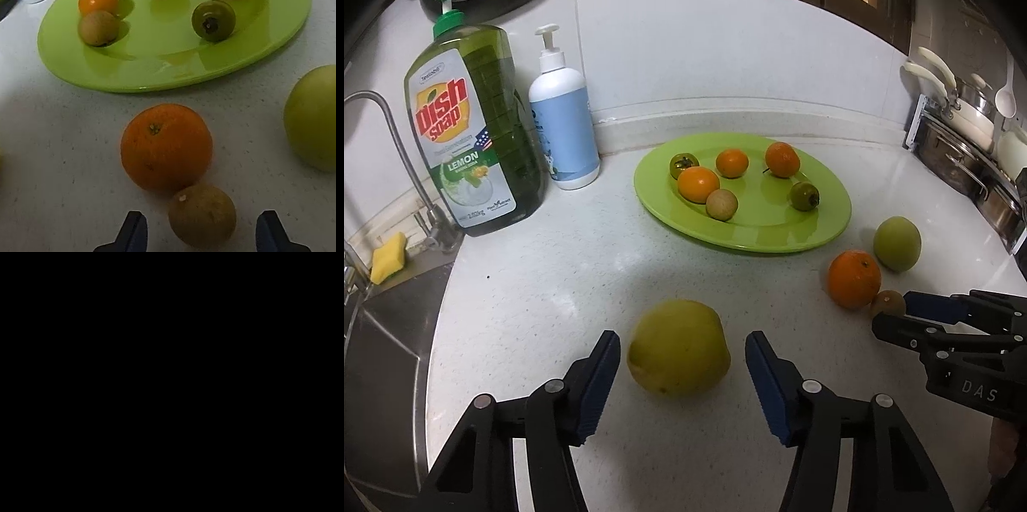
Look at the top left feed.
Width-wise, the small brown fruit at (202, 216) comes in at 1.1 inches.
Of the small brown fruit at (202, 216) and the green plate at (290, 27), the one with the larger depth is the green plate.
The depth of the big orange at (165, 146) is 4.9 inches.
